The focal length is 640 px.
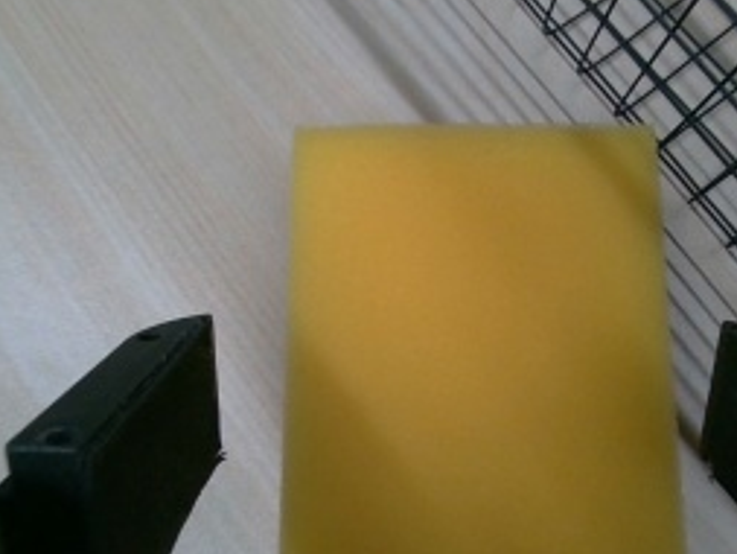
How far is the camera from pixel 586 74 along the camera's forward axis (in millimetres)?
151

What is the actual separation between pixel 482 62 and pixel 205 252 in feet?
0.262

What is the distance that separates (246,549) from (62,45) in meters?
0.130

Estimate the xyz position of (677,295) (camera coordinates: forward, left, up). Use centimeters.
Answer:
(13.9, -6.9, -0.4)

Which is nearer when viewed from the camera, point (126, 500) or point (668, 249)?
point (126, 500)

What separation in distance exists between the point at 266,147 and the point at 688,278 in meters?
0.102

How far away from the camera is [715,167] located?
0.473 ft

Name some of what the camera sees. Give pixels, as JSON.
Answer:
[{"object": "sponge", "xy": [482, 392]}]

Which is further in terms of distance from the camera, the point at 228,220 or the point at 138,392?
the point at 228,220

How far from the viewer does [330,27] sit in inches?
6.25

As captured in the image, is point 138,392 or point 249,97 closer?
point 138,392

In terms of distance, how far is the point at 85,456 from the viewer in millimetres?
62

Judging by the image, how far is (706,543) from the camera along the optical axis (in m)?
0.128

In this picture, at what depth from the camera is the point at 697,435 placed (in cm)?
13.2

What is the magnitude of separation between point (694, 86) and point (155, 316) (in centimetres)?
13.7

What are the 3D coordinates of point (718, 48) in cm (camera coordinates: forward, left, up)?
(15.0, -8.4, 5.5)

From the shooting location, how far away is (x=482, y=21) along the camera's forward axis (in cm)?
15.6

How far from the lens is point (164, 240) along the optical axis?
5.92 inches
